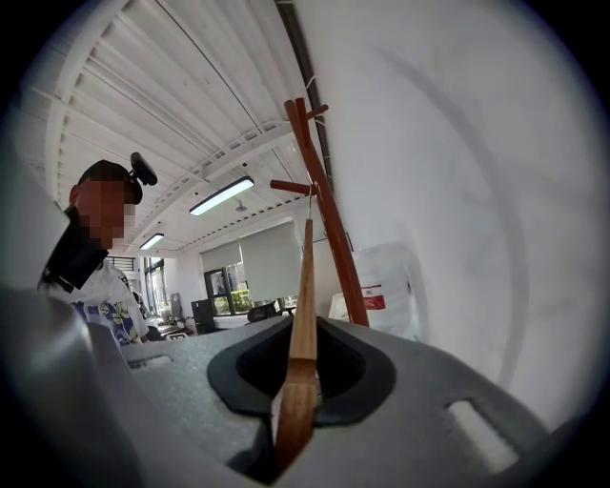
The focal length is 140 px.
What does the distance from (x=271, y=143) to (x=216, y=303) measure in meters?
4.47

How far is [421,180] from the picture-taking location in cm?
30.4

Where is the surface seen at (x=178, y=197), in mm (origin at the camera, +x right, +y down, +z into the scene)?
(-1953, -722, 1717)

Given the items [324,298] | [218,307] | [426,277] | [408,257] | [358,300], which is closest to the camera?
[358,300]

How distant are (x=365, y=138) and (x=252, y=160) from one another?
177.1 centimetres

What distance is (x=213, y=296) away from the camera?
12.703 ft

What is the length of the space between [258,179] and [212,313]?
393.3cm

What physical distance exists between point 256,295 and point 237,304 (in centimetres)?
78.5

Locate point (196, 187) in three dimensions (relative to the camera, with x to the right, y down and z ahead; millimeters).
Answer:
(-1578, -831, 1699)

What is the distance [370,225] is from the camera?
1.01m

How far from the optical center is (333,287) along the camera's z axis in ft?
8.12

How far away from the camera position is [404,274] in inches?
20.26

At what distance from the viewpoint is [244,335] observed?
7.1 centimetres

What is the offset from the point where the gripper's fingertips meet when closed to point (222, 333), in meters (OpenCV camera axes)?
(-0.042, -0.001, -0.037)

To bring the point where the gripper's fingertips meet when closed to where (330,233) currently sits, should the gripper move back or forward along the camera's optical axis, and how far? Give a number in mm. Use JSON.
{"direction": "forward", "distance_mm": 135}

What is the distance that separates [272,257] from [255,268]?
0.54 m

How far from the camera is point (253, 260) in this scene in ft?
11.79

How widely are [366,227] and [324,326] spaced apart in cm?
117.0

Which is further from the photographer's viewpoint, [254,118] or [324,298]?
[324,298]

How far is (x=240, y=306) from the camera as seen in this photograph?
3.63 metres

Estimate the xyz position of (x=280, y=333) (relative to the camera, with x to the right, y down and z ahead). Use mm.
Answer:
(-16, 56, 83)

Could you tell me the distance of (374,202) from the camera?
779 mm

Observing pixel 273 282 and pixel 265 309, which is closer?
pixel 265 309

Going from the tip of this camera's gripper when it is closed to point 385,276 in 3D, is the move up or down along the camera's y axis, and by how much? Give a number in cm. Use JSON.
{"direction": "down", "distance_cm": 7.2}

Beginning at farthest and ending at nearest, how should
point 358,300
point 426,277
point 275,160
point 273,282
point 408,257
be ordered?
1. point 273,282
2. point 275,160
3. point 408,257
4. point 426,277
5. point 358,300

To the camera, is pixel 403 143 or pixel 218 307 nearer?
pixel 403 143

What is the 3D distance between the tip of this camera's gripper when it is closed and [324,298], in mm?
2560
